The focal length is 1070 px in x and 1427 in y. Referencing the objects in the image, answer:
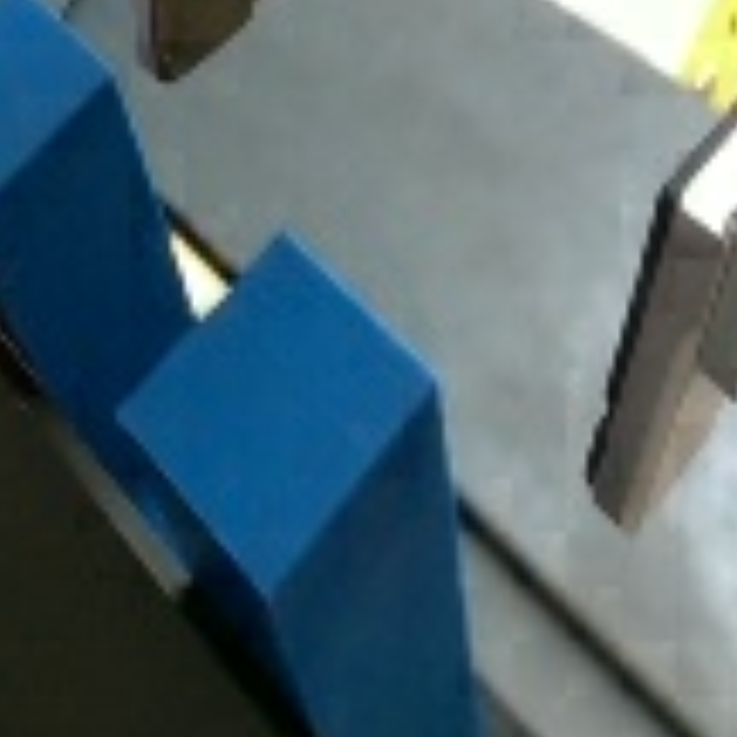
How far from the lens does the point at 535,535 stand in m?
0.386

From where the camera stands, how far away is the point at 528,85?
491mm

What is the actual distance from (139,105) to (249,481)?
1.345ft

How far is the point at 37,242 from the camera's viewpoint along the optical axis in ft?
0.554

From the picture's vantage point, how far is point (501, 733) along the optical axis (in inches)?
8.44

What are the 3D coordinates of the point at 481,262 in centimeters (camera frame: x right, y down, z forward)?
(4.6, -3.3, 44.8)

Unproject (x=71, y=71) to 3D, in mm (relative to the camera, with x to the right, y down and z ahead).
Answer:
(-47, -35, 168)

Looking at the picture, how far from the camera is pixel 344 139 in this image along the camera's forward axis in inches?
19.25

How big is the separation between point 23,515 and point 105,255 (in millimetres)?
36

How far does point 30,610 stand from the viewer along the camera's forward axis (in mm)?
177

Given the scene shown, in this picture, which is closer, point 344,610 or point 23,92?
point 344,610

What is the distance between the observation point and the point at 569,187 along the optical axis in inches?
18.15

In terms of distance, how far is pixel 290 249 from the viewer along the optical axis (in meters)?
0.145

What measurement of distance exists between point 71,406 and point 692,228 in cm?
12.0

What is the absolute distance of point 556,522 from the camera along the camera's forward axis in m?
0.388

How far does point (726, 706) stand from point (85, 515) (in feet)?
0.822

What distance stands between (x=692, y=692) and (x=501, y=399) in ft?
0.362

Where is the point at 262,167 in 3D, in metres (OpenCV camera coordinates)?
(-0.048, -0.068, 0.488)

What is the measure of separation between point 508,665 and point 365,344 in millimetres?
212
